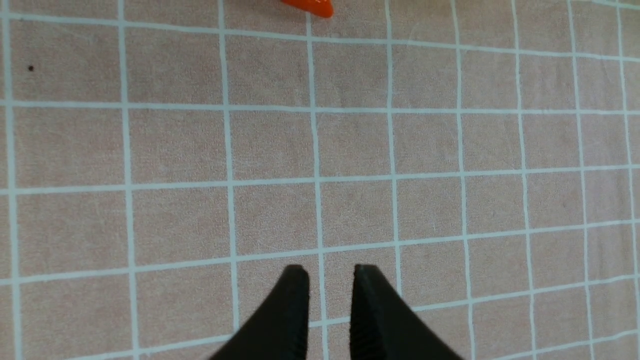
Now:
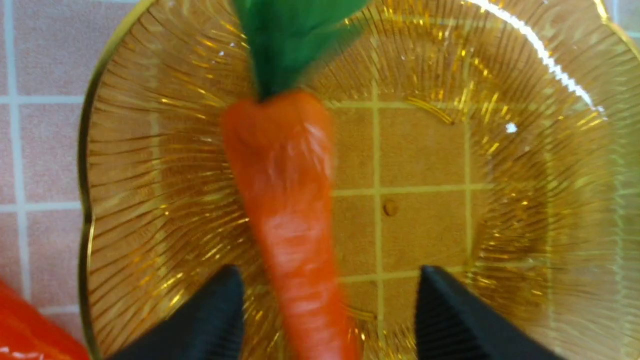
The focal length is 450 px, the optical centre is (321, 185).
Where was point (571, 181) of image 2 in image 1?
out of view
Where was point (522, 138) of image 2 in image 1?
out of view
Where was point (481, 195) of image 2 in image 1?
out of view
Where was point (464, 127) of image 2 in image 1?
out of view
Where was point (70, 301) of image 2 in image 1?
out of view
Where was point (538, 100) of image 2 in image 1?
out of view
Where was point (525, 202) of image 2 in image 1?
out of view
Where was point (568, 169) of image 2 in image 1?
out of view
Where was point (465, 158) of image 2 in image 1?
out of view
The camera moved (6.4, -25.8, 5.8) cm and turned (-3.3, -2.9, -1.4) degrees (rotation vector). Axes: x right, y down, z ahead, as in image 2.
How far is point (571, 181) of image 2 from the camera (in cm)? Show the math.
Same point in image 1: out of view, so can't triangulate
Depth by eye: about 23.6 cm
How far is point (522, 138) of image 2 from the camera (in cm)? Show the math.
Same point in image 1: out of view, so can't triangulate
Depth by eye: about 23.6 cm
